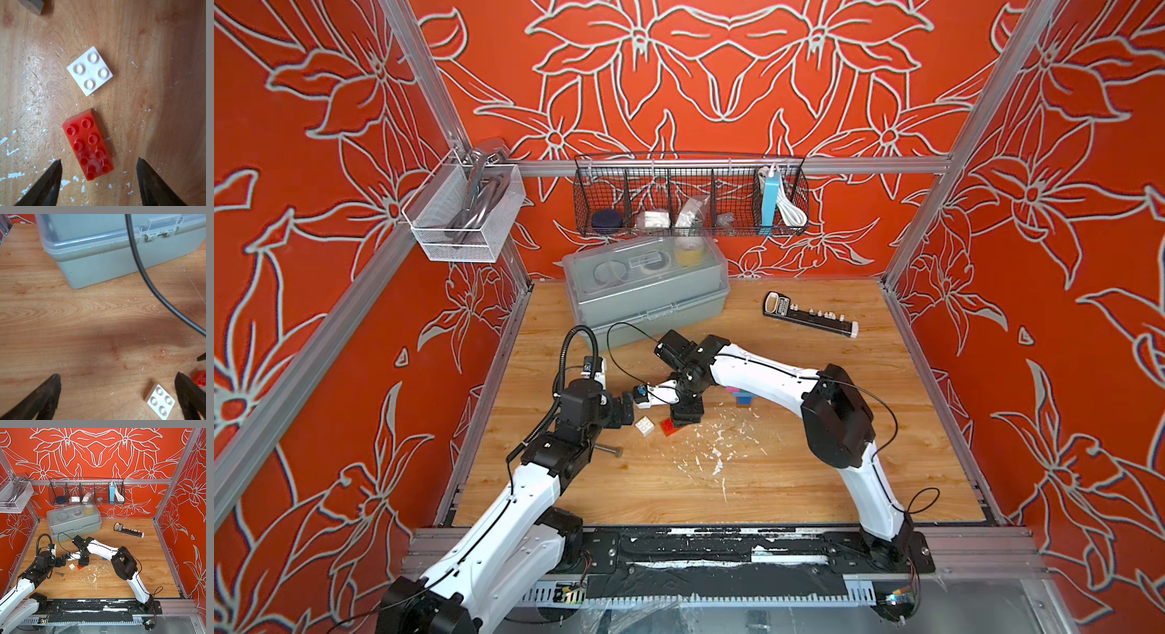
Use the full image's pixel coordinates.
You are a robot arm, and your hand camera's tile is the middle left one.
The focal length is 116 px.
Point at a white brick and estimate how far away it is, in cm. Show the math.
Pixel: (160, 401)
Opposite edges: (152, 409), (168, 394)
Apparent size = √((168 - 152)² + (409 - 394)²) = 22 px
Real size ≈ 3.3 cm
Distance = focal length × real size / apparent size = 116 × 3.3 / 22 = 17.4 cm
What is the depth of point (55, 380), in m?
0.090
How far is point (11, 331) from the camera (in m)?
0.231
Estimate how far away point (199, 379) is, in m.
0.194
